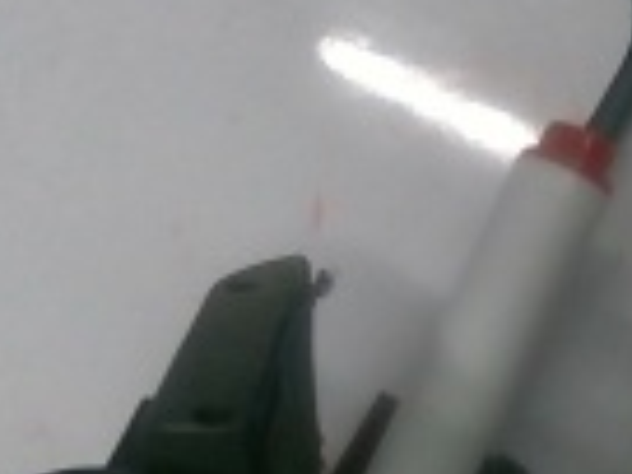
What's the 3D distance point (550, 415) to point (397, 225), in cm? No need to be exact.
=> 3 cm
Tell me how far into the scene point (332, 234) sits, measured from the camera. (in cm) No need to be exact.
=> 12 cm
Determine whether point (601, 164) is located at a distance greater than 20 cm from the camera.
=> nope
